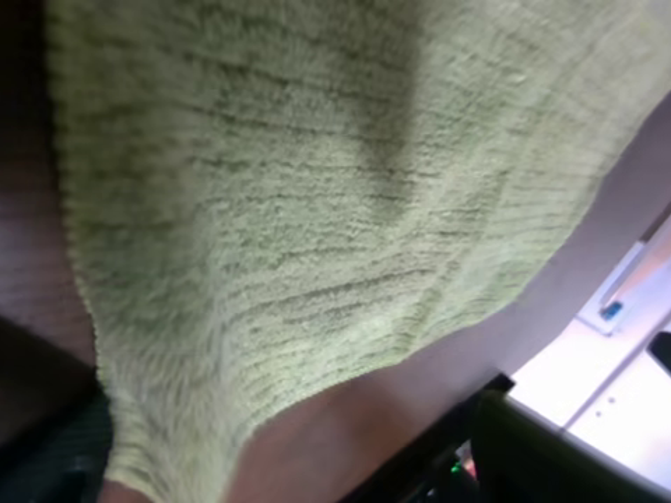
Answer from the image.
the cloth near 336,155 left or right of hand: Right
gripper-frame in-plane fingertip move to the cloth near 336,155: 0.5in right / 1.9in up
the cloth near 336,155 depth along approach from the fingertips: 1.0in
